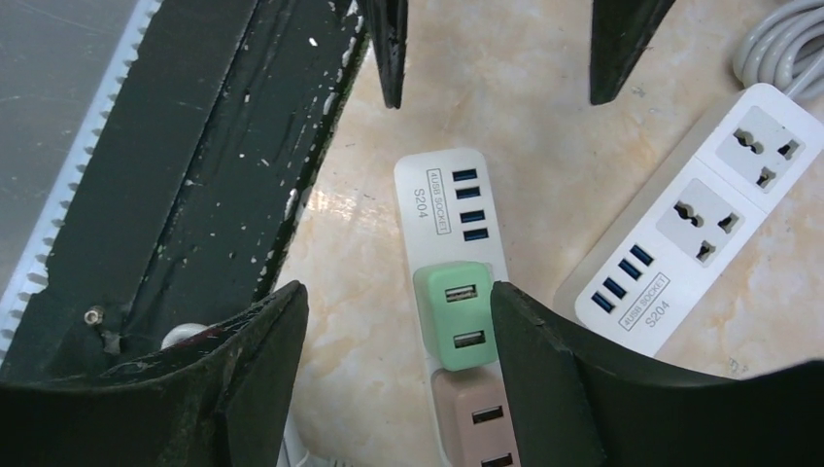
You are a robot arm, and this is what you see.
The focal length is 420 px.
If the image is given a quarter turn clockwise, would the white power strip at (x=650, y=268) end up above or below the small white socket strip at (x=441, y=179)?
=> below
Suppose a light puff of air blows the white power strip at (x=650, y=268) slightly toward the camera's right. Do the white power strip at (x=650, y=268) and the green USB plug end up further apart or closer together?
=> further apart
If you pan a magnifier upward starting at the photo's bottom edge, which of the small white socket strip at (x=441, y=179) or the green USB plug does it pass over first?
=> the green USB plug
